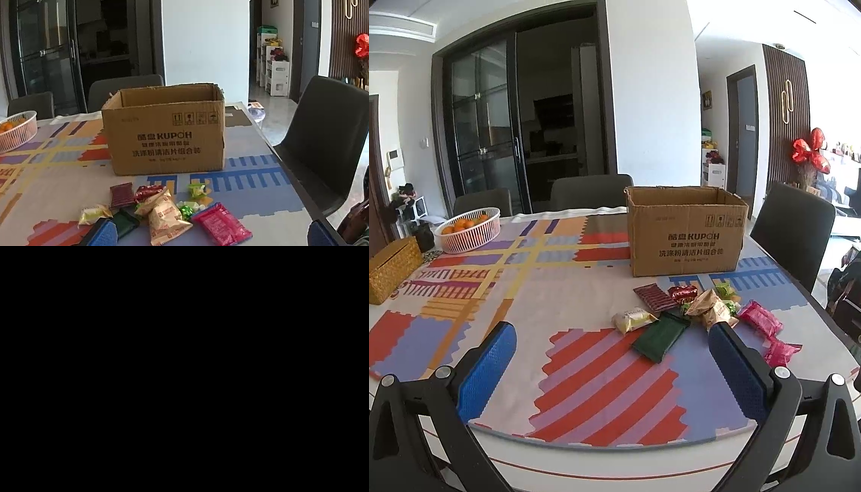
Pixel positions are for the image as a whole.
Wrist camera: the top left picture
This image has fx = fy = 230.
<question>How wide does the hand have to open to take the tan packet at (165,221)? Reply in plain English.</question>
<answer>Looks like 0.054 meters.</answer>
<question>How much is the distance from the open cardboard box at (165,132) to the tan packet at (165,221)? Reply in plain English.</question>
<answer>About 0.173 meters apart.</answer>
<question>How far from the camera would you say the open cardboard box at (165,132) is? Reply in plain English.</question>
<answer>Looks like 0.424 meters.</answer>
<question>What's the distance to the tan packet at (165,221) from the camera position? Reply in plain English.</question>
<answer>The depth is 0.318 meters.</answer>
